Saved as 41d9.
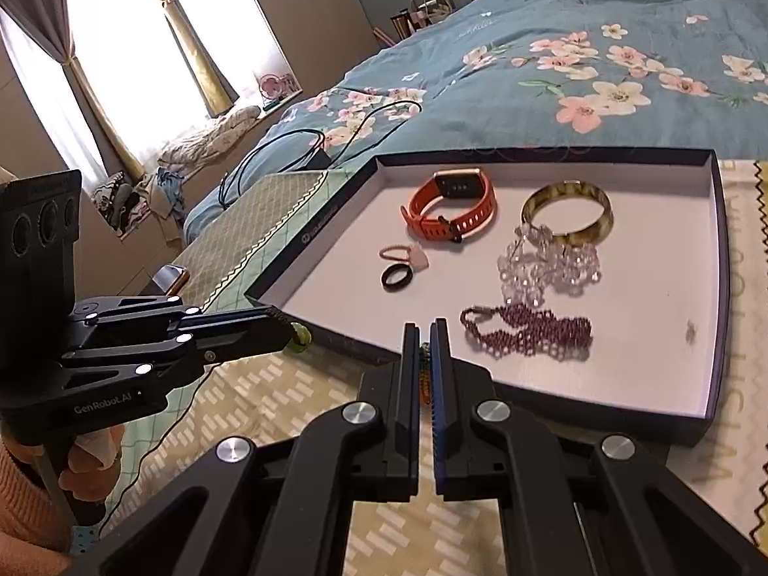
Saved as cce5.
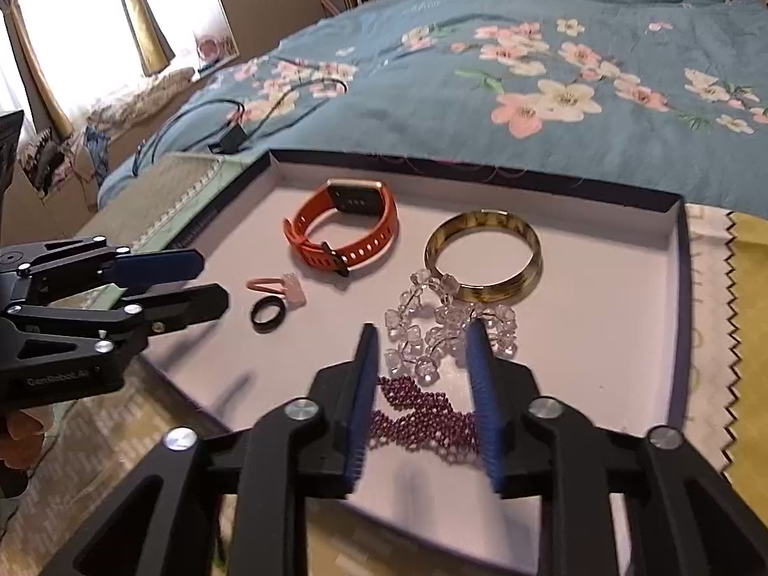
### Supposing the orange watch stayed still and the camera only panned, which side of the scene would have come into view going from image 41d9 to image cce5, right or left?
Right.

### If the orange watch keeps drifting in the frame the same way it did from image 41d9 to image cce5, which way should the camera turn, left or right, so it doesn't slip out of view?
Left.

